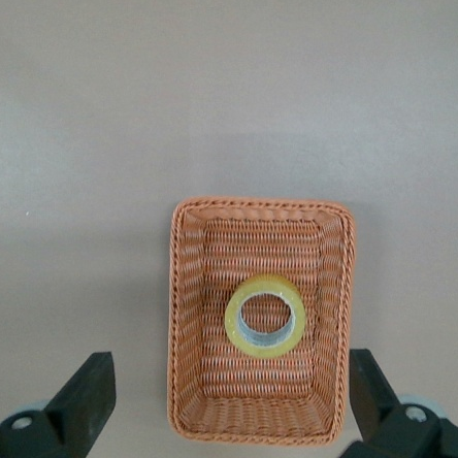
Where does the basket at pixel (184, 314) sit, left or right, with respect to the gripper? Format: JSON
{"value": "left"}
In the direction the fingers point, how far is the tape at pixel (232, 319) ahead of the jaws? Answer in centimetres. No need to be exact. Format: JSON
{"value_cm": 38}
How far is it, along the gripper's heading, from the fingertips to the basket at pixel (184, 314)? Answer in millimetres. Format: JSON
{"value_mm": 380}
